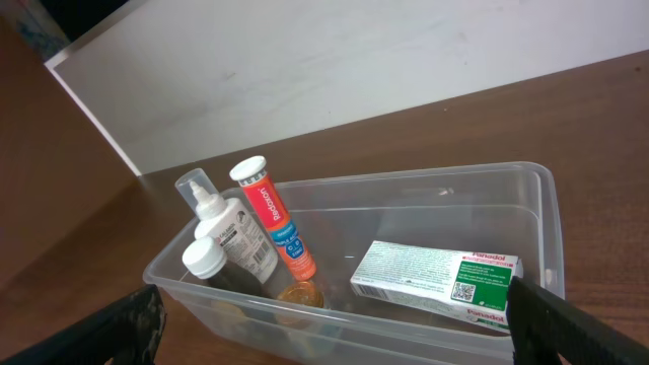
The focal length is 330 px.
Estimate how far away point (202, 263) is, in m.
0.257
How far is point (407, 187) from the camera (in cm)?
27.5
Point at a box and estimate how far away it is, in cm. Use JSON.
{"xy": [436, 279], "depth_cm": 24.7}
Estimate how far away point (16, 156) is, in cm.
81.1
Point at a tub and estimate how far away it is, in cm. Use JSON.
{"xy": [549, 203], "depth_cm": 18.1}
